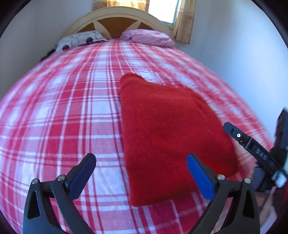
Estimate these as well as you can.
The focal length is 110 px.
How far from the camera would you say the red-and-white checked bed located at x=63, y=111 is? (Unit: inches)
Approximately 8.5 in.
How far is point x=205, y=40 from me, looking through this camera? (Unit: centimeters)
Approximately 135.2 cm.
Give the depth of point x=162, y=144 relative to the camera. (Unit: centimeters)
Estimated at 14.5 cm.
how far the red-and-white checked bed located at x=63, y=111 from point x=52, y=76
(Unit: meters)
Roughly 0.284 m.
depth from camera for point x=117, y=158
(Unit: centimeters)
Somewhere near 17.0 cm.
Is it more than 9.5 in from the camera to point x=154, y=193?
No
